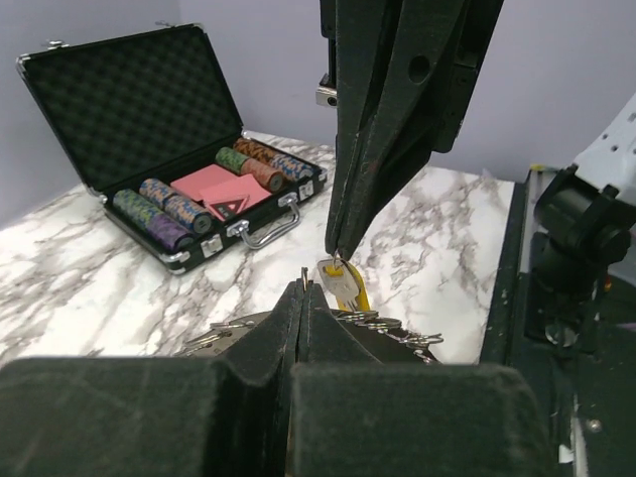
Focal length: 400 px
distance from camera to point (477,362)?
The depth is 408 mm.

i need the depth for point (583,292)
Close to 448 mm.

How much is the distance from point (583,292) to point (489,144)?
That's roughly 360 mm.

